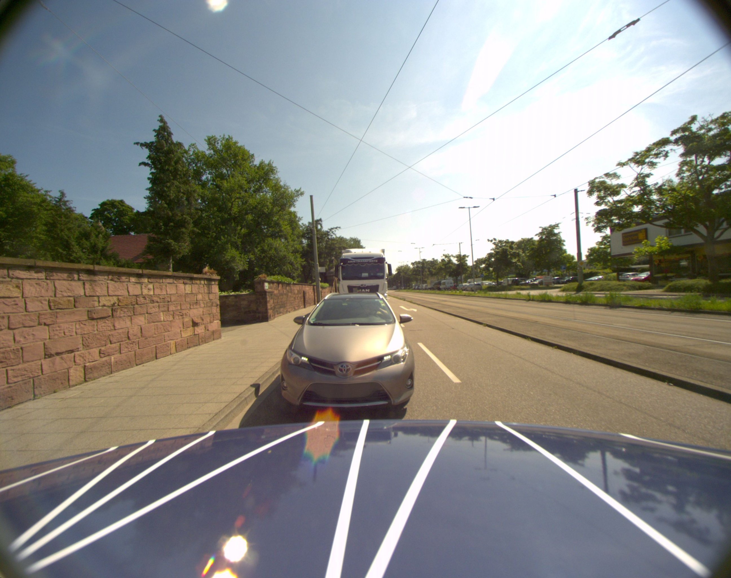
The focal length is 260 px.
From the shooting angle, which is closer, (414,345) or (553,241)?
(414,345)

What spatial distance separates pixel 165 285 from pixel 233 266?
18.5m

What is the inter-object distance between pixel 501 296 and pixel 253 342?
20538mm

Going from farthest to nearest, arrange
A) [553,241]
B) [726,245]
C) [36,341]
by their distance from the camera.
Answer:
[553,241] > [726,245] > [36,341]

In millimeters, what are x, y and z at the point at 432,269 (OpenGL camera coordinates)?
(19320, 6598, -75507)

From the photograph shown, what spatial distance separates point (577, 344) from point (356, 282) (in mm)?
8761

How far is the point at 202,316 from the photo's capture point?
727 centimetres

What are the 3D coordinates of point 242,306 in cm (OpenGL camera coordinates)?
(-624, -71, -1289)

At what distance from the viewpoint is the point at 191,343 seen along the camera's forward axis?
6757 mm

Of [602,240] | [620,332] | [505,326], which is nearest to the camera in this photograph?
[620,332]

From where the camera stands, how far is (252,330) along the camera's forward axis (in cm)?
1103

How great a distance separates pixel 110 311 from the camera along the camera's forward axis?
4.68m

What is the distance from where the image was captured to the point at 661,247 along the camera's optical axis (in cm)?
2253

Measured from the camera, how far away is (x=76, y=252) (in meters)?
18.5

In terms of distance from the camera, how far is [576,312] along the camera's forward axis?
11.9m

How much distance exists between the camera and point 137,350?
5.18m

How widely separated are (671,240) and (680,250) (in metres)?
2.54

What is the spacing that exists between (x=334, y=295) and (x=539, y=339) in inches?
1270

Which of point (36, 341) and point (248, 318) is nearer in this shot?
point (36, 341)

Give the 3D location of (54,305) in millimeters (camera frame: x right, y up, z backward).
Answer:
(-4696, -210, -3856)

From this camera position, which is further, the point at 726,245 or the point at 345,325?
the point at 726,245

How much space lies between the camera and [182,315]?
21.3ft

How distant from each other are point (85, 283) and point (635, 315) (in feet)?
53.7
